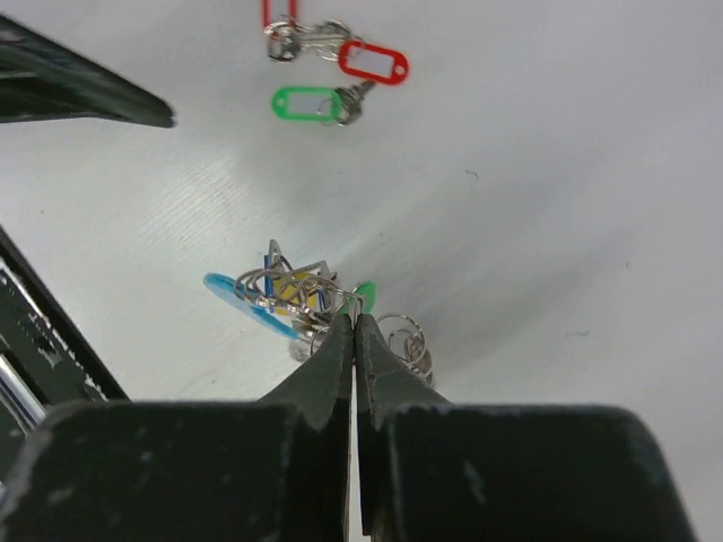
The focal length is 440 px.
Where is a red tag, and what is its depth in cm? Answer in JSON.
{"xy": [365, 61], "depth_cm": 29.5}
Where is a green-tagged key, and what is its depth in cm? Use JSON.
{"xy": [318, 104], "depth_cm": 30.1}
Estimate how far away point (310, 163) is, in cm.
30.7
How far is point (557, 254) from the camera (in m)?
0.305
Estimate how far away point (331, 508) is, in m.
0.065
